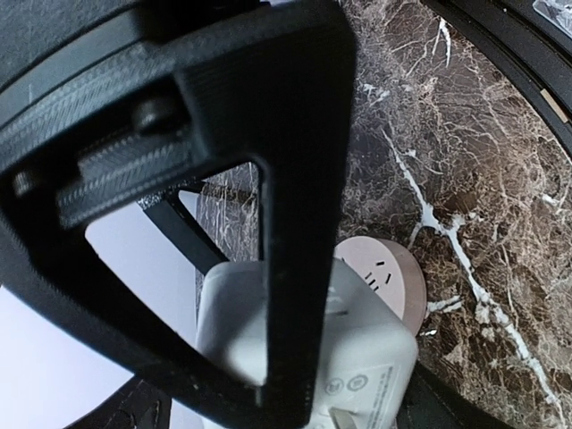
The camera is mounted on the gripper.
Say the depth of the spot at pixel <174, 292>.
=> 28 in
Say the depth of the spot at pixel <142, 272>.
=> 27 in
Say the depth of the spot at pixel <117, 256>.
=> 27 in
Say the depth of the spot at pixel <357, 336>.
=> 3 in
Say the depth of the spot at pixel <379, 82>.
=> 11 in
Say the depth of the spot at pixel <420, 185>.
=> 9 in
